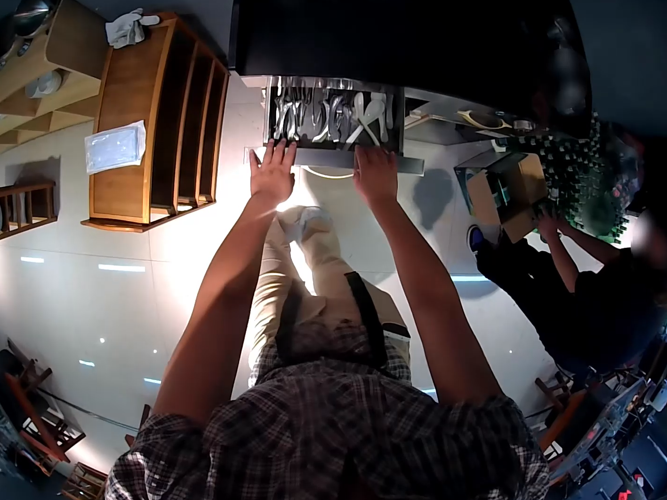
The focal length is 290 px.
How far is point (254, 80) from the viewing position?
526mm

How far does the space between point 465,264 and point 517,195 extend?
0.503 m

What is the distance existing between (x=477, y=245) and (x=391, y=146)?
1.038 metres

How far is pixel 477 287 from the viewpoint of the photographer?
4.916ft

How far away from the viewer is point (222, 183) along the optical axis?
1283 millimetres

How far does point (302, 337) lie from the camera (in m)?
0.458

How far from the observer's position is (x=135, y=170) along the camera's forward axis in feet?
2.141

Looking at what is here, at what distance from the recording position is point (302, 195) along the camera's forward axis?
132.1cm

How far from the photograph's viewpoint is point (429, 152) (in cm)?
138.1

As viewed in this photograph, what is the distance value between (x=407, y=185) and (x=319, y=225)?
19.74 inches

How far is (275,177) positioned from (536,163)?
116.7cm

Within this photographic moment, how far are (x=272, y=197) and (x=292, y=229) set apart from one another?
86.4cm

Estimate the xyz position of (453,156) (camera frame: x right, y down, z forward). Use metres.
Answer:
(0.639, -0.490, 1.377)

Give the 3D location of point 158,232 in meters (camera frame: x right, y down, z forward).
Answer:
(-0.887, -0.086, 1.273)

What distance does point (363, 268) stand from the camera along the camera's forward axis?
133.8 centimetres

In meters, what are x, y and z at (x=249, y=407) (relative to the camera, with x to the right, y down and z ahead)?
(-0.073, 0.143, 0.224)

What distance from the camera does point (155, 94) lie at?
60.1 centimetres

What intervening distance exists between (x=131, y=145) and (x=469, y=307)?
192.9 centimetres
